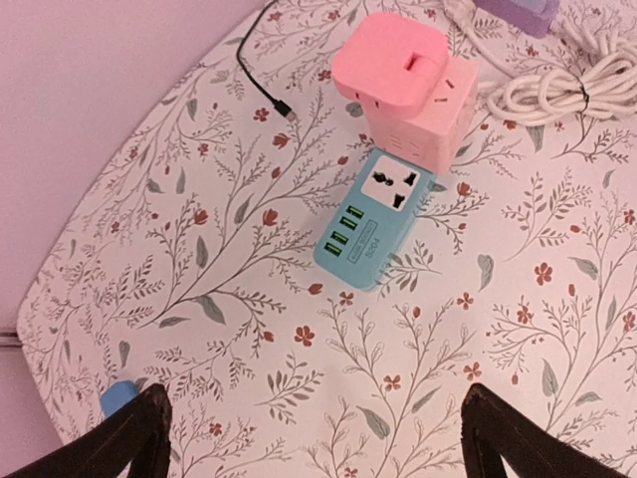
the plug at pixel (414, 92) L/R of the jaws: right
the plug at pixel (414, 92) forward distance from tips along the approach axis (metres): 0.124
